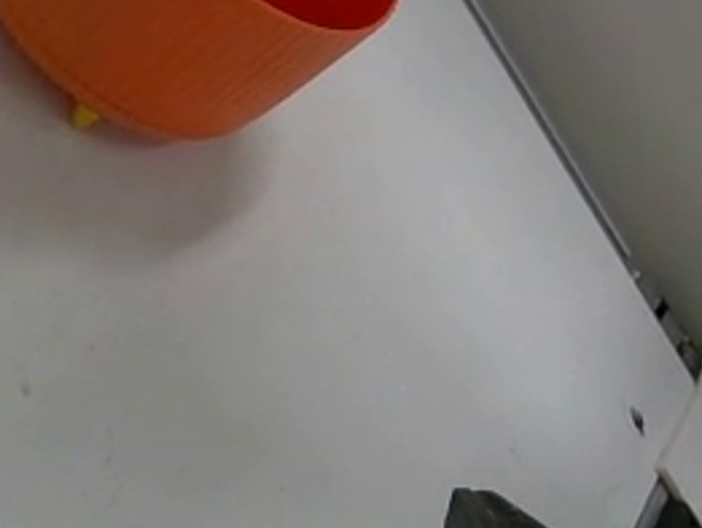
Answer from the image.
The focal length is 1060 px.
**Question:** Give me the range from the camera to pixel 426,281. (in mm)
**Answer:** Roughly 520 millimeters

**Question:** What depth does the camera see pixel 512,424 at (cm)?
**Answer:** Roughly 52 centimeters

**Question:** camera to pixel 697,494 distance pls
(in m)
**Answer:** Roughly 0.62 meters

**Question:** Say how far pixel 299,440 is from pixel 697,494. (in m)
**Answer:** Roughly 0.32 meters

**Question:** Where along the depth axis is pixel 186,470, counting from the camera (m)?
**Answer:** Roughly 0.36 meters

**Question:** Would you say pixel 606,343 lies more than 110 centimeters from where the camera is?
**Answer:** No

